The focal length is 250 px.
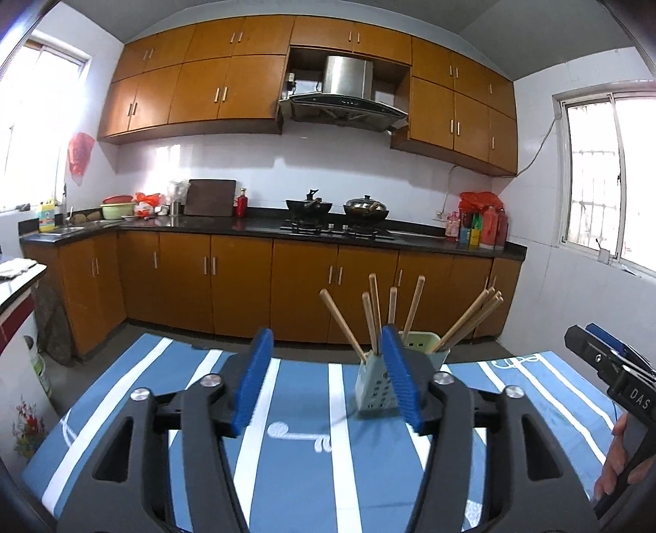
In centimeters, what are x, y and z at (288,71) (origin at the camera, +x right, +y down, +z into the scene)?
(-30.0, -152.7, 153.9)

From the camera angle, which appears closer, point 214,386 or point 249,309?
point 214,386

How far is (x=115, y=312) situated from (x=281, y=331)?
122.6 cm

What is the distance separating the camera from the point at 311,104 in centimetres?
136.4

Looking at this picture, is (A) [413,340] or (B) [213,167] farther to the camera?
(B) [213,167]

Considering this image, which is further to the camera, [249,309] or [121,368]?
[249,309]

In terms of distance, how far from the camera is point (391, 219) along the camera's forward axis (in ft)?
6.61

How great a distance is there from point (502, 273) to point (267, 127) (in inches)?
81.46

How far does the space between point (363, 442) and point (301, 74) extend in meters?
2.27

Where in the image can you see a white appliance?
(25, 369)

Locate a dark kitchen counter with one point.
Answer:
[255,225]

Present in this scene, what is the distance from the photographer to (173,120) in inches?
51.87

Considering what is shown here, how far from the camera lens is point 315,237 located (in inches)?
56.36

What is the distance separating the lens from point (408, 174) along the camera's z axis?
76.22 inches

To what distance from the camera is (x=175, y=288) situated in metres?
1.42

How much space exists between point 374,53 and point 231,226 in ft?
5.25

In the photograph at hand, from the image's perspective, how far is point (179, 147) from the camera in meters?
1.70

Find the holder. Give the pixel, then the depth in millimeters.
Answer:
[371,390], 352 millimeters

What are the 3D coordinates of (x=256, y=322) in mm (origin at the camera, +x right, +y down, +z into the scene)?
(-448, 356, 1537)

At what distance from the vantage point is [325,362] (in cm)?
149.9
